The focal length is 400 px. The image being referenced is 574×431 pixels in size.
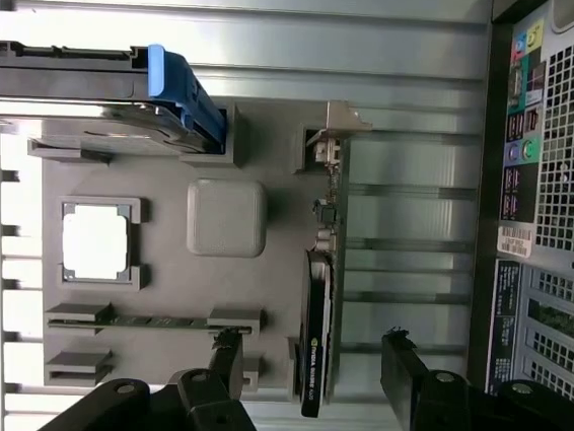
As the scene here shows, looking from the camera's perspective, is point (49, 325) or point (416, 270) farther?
point (416, 270)

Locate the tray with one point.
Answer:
[272,231]

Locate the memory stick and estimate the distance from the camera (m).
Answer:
[154,322], 0.272 m

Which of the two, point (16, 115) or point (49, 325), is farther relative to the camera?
point (49, 325)

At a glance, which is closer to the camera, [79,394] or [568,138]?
[568,138]

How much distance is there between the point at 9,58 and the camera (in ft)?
0.439

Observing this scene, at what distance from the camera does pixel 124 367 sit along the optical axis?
0.289 metres

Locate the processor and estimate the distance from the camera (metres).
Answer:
(94, 242), 0.271 metres

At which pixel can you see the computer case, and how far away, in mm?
(565, 129), 216 mm

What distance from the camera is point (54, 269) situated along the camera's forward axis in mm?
284

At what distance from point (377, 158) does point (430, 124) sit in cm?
4.5

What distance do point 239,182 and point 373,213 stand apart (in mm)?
167

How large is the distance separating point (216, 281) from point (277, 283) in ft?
0.144

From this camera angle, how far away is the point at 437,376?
0.103m

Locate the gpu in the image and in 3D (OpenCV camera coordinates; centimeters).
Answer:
[321, 282], at (1.9, 3.6, 21.3)

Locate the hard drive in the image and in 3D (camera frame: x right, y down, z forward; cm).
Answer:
(69, 89), at (-7.3, -4.2, 13.5)

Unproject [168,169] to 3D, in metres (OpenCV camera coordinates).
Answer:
(-0.083, -0.032, 0.284)

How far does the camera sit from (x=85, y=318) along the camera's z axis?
26.4 centimetres

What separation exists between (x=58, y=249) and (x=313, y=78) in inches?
8.65

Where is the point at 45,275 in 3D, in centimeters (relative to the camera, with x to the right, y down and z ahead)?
(-17.5, 4.3, 28.6)

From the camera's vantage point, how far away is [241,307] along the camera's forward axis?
11.42 inches

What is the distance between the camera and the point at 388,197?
29.2 centimetres

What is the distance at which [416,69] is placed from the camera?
28.7 centimetres
